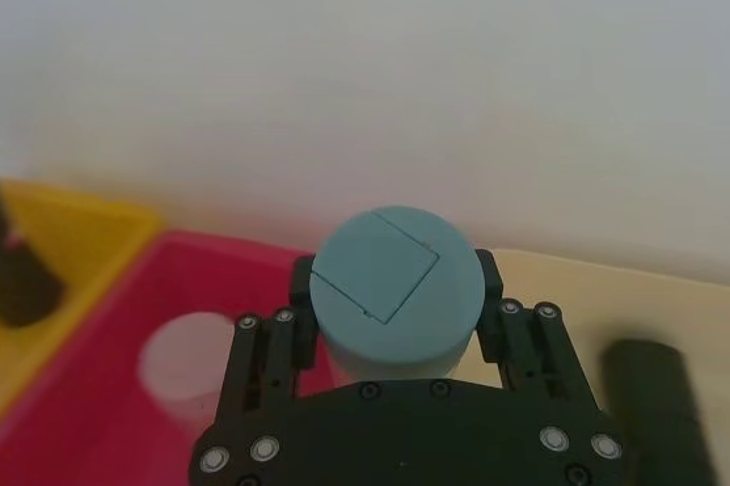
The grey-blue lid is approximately 0.051 metres in width.
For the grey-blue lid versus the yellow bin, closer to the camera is the grey-blue lid.
